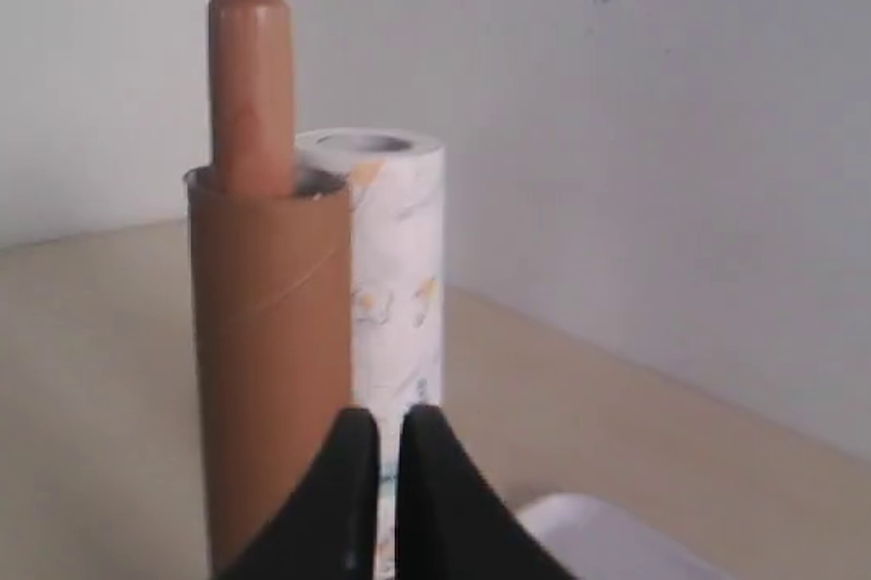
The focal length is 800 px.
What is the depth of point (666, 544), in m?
0.484
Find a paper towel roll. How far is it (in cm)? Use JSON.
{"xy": [397, 285], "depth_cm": 40.0}
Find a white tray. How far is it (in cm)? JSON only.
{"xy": [659, 579], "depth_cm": 46.4}
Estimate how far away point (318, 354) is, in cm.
24.6
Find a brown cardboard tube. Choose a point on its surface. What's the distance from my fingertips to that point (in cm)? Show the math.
Where the fingertips would meet: pixel (393, 462), depth ≈ 12.0 cm
Brown cardboard tube: pixel (268, 365), depth ≈ 24.0 cm
Forward = object depth - fingertip depth = 24.0 - 12.0 = 12.0 cm
Right of the fingertips ≈ -3.8 cm
Down from the fingertips ≈ 0.3 cm
Straight-line distance = √(forward² + right² + down²) = √(12.0² + (-3.8)² + 0.3²) = 12.6 cm
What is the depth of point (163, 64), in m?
1.016
